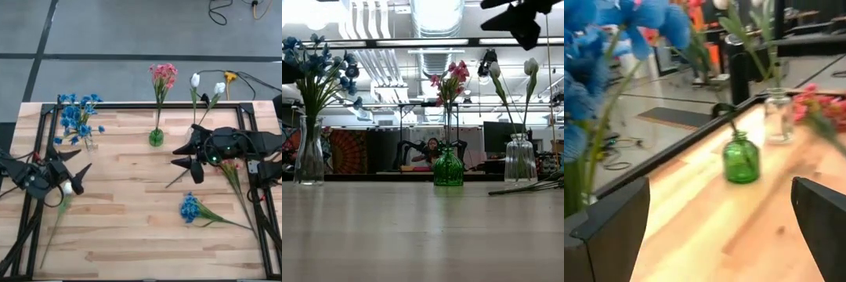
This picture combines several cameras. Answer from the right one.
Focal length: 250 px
To grab the green vase at (x=742, y=159), do I steer left or right? Right
How far forward must the end effector still travel before its fingertips draw level with the green vase at (x=742, y=159) (cm)? 28.6 cm
